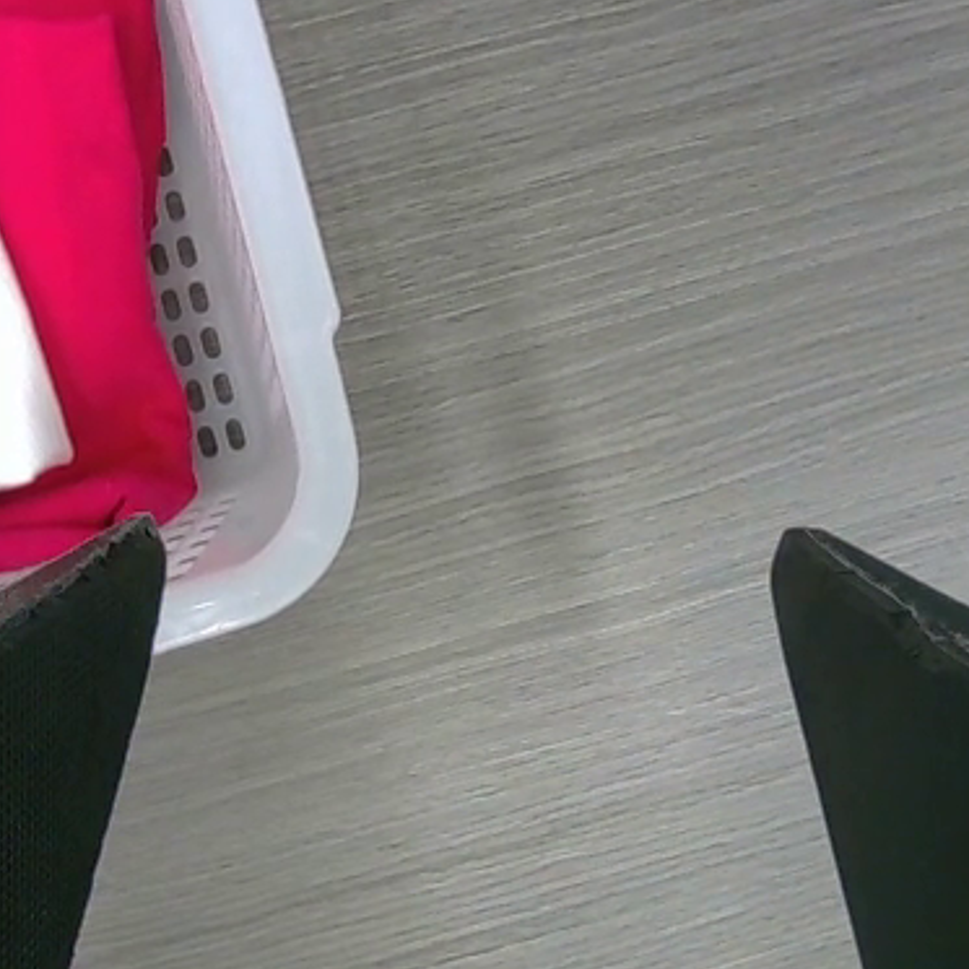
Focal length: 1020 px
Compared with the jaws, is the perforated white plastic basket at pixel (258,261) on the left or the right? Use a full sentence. In the photo, the perforated white plastic basket at pixel (258,261) is found to the left of the gripper.
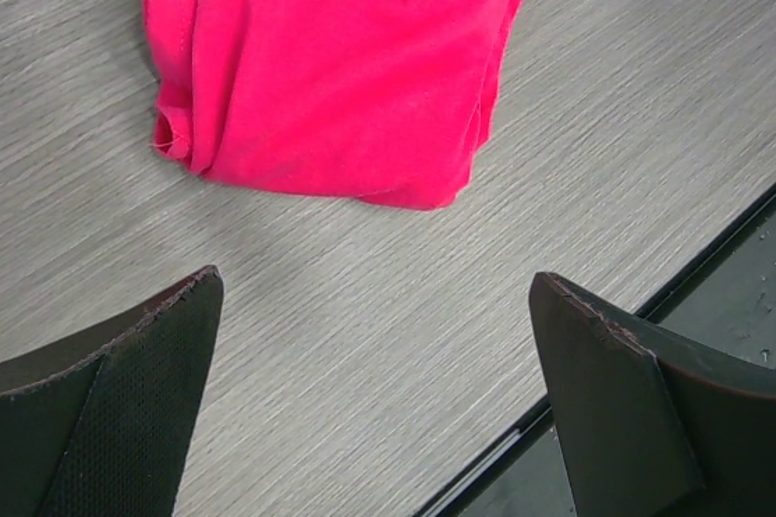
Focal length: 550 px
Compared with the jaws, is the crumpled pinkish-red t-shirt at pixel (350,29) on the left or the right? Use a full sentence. In the photo, the crumpled pinkish-red t-shirt is found to the left of the gripper.
